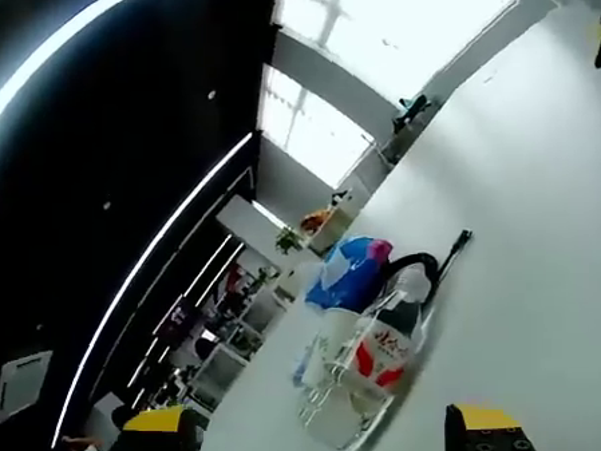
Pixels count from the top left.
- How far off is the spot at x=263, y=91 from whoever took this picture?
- 399cm
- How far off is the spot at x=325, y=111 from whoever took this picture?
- 351cm
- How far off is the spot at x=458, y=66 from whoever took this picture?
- 174cm
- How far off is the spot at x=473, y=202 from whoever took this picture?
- 33cm
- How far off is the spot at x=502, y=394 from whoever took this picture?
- 11cm
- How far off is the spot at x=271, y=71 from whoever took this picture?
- 349cm
